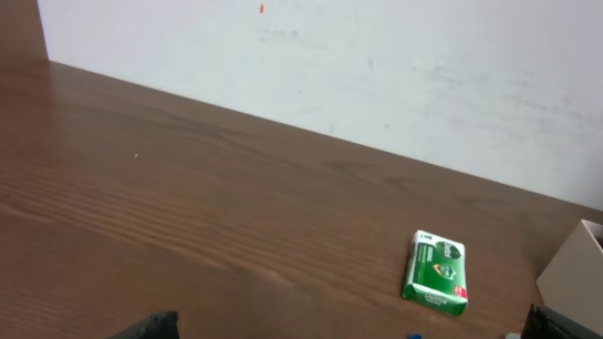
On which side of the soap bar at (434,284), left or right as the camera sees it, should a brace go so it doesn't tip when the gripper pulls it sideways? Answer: left
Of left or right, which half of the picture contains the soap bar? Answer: right
